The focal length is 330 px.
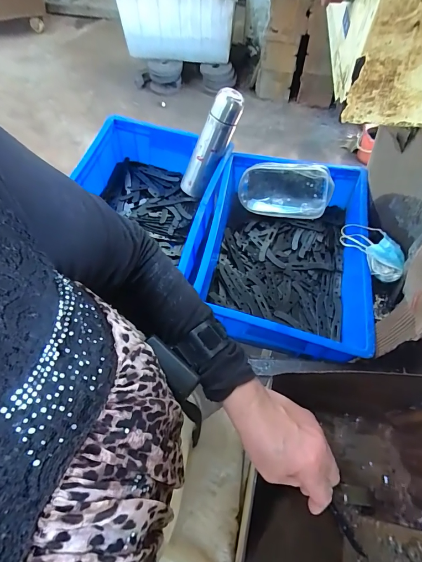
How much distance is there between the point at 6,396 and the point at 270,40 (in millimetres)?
2077

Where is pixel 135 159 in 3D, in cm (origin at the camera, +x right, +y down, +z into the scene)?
(-18.9, -30.9, 82.2)

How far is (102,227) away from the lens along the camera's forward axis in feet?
0.923

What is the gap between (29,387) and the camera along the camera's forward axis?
176 millimetres

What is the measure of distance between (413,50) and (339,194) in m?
0.479

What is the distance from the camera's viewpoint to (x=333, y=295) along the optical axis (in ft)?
2.136

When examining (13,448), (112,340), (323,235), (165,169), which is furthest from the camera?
(165,169)

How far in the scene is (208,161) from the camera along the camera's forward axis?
2.337ft

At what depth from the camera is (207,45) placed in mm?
1766

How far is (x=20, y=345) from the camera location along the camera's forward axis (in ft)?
0.570

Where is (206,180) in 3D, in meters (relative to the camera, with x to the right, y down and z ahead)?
(-0.009, -0.233, 0.740)

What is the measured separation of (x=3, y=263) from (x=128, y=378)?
3.88 inches

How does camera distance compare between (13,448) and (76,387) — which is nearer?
(13,448)

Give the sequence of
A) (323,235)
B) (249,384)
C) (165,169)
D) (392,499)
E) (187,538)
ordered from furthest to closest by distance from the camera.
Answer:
(165,169), (323,235), (392,499), (187,538), (249,384)

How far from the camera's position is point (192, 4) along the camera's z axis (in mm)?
1631

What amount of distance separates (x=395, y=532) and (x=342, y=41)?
0.577 meters

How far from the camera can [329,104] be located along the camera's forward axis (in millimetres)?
1843

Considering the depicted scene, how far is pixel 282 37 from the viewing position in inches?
65.40

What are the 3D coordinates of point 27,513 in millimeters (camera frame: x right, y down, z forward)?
(-89, 112, 163)

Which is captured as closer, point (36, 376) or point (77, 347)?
point (36, 376)

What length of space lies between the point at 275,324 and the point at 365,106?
315mm

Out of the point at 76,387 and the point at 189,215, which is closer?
the point at 76,387

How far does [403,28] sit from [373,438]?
560mm
